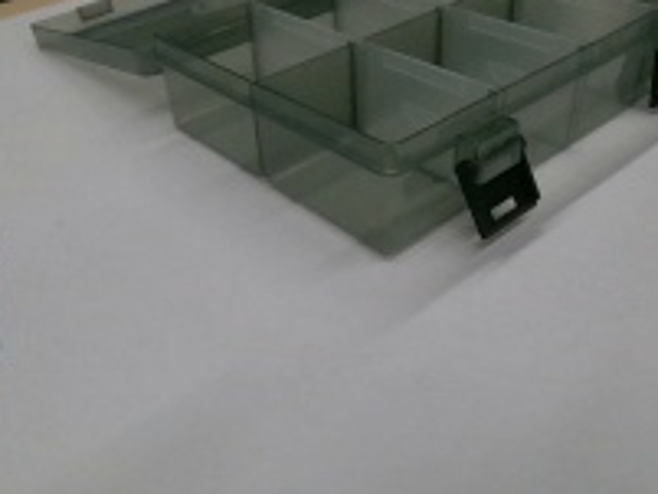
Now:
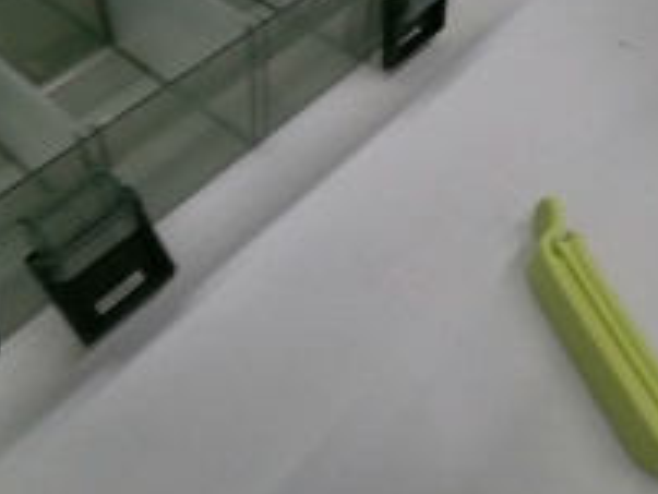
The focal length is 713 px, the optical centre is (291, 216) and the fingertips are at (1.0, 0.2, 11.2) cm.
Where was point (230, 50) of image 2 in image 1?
[572, 58]
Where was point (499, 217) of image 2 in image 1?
out of view
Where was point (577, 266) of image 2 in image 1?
out of view
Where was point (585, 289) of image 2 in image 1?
out of view
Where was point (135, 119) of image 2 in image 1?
[524, 87]
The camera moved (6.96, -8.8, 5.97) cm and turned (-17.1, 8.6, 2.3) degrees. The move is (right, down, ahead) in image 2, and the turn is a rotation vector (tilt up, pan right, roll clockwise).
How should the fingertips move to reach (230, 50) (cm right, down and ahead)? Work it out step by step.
Same point in image 1: (572, 58)
Lens distortion: small
With the camera's turn undone = (572, 58) rotated by (17.1, -8.6, -2.3) degrees = (468, -185)
Shift in x = 468 - 230 = 238 px
Pixels from centre = 468 - 291 = 177 px
Depth = (focal length * move right - pixels from centre * move ahead) / shift = (713 * 6.96 - 177 * 5.97) / 238 = (4962.48 - 1056.69) / 238 = 3905.79 / 238 = 16.4 cm
Right of the camera = (x - centre x) * depth / focal length = (230 - 291) * 16.4 / 713 = -1.4 cm
Down from the camera = (y - centre y) * depth / focal length = (50 - 216) * 16.4 / 713 = -3.8 cm
From the fingertips = (right, down, depth) - fingertips = (-1.4, -3.8, 16.4) - (1.0, 0.2, 11.2) = (-2.4, -4.0, 5.2) cm
Would the fingertips close on that exact spot? no
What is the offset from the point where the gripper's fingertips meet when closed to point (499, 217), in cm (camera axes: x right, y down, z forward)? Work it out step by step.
Same point in image 1: out of view, so can't triangulate
Depth by eye ≈ 18.5 cm
Right of the camera = (x - centre x) * depth / focal length = (499 - 291) * 18.5 / 713 = 5.4 cm
Down from the camera = (y - centre y) * depth / focal length = (217 - 216) * 18.5 / 713 = 0.0 cm
From the fingertips = (right, down, depth) - fingertips = (5.4, 0.0, 18.5) - (1.0, 0.2, 11.2) = (4.4, -0.2, 7.3) cm
Would the fingertips close on that exact spot? no
